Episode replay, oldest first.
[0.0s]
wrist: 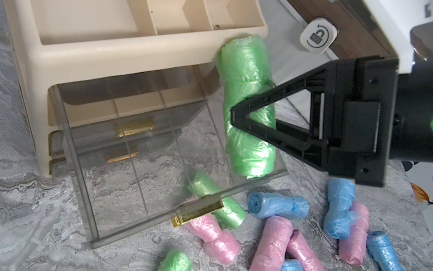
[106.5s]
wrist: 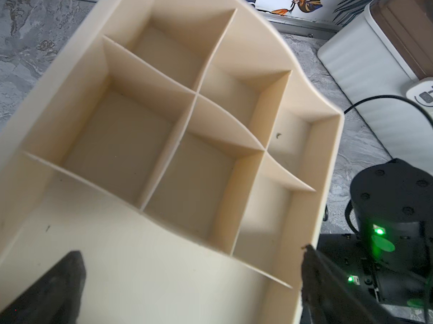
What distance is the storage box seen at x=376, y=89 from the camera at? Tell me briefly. Close to 18.3 inches.
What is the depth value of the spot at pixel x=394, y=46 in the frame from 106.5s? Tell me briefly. Depth: 15.7 inches.
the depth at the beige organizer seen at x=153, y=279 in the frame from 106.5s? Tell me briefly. Depth: 5.6 inches.
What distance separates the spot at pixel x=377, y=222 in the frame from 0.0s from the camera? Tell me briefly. Maybe 26.1 inches.
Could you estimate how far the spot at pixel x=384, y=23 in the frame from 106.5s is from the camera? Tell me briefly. 15.3 inches, roughly.
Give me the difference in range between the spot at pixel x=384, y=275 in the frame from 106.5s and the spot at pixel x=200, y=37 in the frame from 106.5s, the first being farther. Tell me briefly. Estimated 4.3 inches.
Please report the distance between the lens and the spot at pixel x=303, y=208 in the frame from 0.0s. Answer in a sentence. It's about 20.5 inches away.
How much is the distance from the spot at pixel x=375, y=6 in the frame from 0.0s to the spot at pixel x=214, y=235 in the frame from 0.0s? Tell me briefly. 12.4 inches
